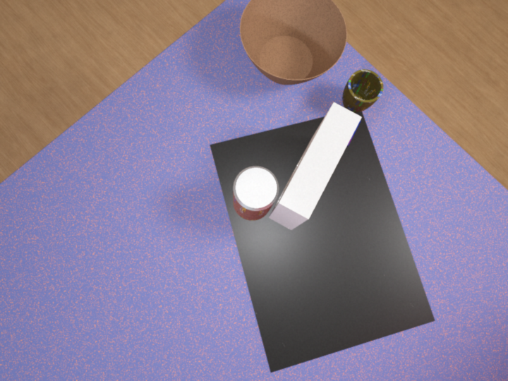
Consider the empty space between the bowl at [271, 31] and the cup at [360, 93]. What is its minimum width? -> 4 centimetres.
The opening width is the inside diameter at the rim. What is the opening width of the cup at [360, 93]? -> 5 centimetres.
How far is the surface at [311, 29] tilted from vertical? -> 25°.
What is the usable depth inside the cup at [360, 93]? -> 6 centimetres.
